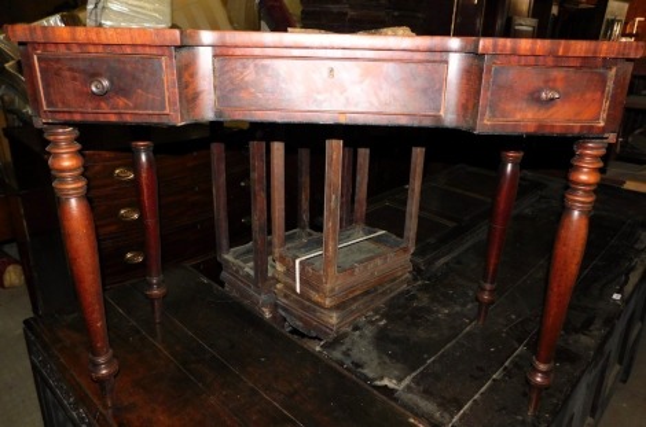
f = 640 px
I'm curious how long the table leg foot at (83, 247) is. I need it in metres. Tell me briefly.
Estimated 0.57m.
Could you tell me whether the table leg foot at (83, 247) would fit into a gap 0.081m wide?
Yes
